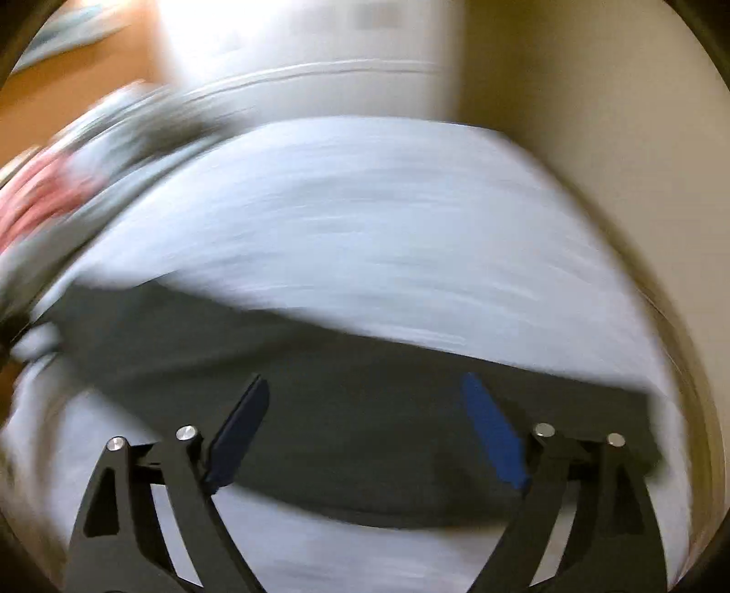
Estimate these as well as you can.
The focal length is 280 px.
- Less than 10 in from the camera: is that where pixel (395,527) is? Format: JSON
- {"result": true}
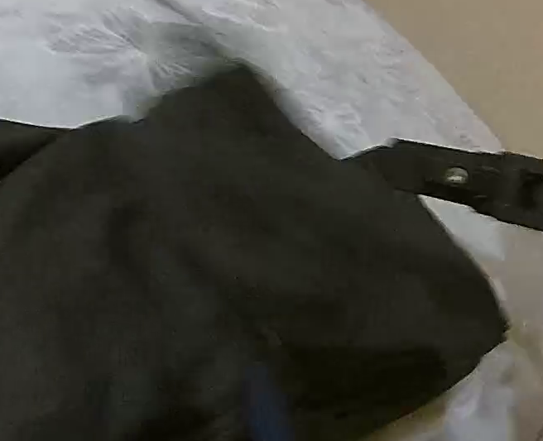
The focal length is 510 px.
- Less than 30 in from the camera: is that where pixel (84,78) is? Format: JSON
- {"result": true}
